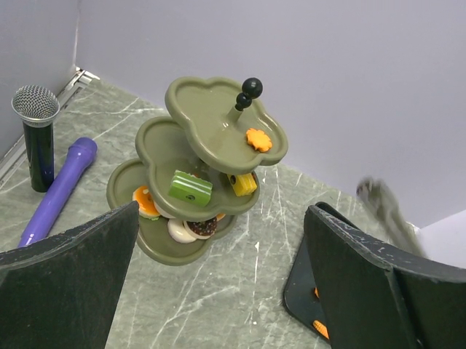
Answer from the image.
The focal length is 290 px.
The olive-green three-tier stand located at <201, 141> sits 23.5 cm from the gripper's fingertips.
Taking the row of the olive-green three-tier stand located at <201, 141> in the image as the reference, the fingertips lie below it.
